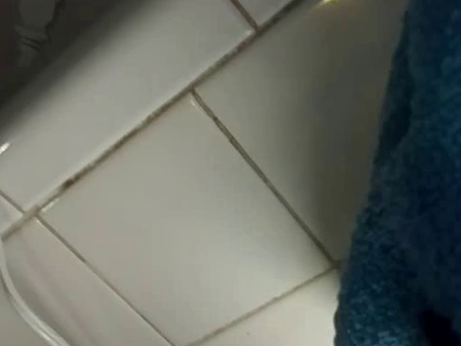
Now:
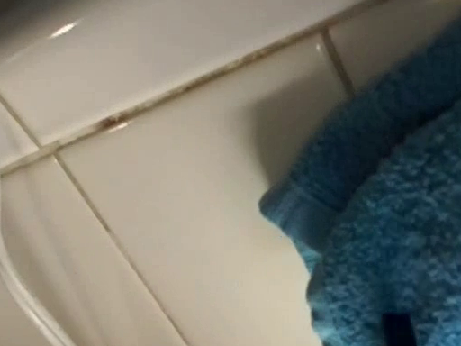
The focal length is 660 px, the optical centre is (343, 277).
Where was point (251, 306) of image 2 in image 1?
[198, 289]
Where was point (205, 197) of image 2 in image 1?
[146, 218]
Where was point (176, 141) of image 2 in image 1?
[117, 184]
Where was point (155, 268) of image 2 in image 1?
[124, 279]
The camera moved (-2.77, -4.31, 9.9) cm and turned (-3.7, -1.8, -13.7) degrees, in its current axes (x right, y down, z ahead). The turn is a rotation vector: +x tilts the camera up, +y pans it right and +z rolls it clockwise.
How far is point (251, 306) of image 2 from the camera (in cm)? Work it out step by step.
In image 1: (198, 289)
Lens distortion: small
With the camera's turn undone = (198, 289) rotated by (3.7, 1.8, 13.7) degrees = (225, 215)
Parallax in y = 215 − 306 = -91 px
Pixels from centre = 215 − 277 = -62 px
Depth = (focal length × move down − pixels from centre × move ahead) ÷ parallax = (660 × (-4.31) − (-62) × 9.9) ÷ (-91) = (-2844.6 − (-613.8)) ÷ (-91) = -2230.8 ÷ (-91) = 24.5 cm
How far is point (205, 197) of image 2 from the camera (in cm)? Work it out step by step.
In image 1: (146, 218)
Lens distortion: small
With the camera's turn undone = (146, 218) rotated by (3.7, 1.8, 13.7) degrees = (191, 133)
Parallax in y = 133 − 197 = -64 px
Pixels from centre = 133 − 277 = -144 px
Depth = (focal length × move down − pixels from centre × move ahead) ÷ parallax = (660 × (-4.31) − (-144) × 9.9) ÷ (-64) = (-2844.6 − (-1425.6)) ÷ (-64) = -1419 ÷ (-64) = 22.2 cm
